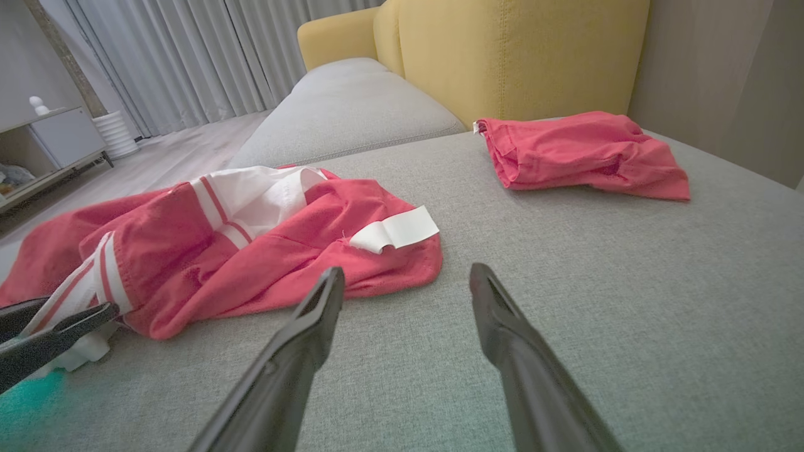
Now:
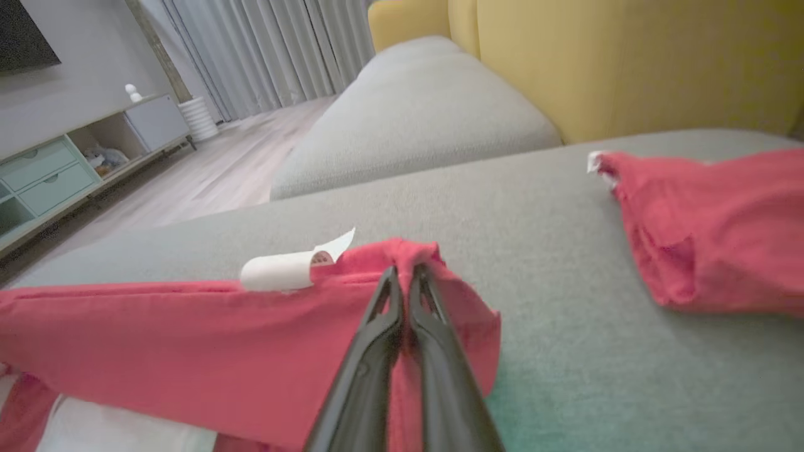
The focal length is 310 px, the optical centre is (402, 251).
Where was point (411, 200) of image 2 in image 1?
[357, 163]
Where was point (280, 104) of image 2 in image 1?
[207, 120]
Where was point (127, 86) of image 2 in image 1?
[31, 99]
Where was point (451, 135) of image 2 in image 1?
[384, 130]
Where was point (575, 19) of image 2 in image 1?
[470, 43]
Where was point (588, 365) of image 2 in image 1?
[469, 219]
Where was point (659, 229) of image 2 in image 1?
[503, 148]
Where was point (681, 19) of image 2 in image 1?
[539, 43]
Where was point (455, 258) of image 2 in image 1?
[392, 186]
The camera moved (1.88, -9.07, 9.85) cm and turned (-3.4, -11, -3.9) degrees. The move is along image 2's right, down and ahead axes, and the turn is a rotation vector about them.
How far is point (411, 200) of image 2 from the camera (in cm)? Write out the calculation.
Match in image 1: (357, 163)
Lens distortion: small
Without the rotation = (357, 163) rotated by (3.4, 11, 3.9) degrees = (423, 143)
Disparity in y = 143 - 200 = -57 px
Pixels from centre = 143 - 251 = -108 px
Depth = (focal length · move down - pixels from centre · move ahead) / disparity = (310 · (-9.07) - (-108) · 9.85) / (-57) = (-2811.7 - (-1063.8)) / (-57) = -1747.9 / (-57) = 30.7 cm
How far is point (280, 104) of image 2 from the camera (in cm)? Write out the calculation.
Match in image 1: (207, 120)
Lens distortion: small
Without the rotation = (207, 120) rotated by (3.4, 11, 3.9) degrees = (287, 101)
Disparity in x = 287 - 280 = 7 px, too small to triangulate
Estimated depth ≈ 350.3 cm
